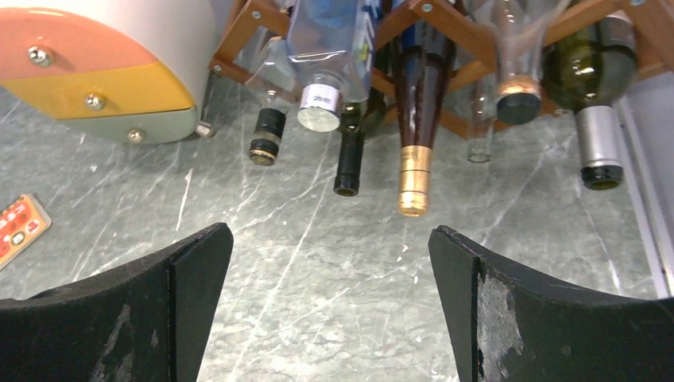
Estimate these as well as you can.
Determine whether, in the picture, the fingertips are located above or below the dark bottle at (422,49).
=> The fingertips appear below the dark bottle at (422,49) in the picture.
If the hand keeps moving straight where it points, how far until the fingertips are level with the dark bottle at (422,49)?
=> Approximately 24.8 cm.
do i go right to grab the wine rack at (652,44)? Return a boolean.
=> true
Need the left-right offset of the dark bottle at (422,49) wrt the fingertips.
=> That's 8.4 cm to the right.
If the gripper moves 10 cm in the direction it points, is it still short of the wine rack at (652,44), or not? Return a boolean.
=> true
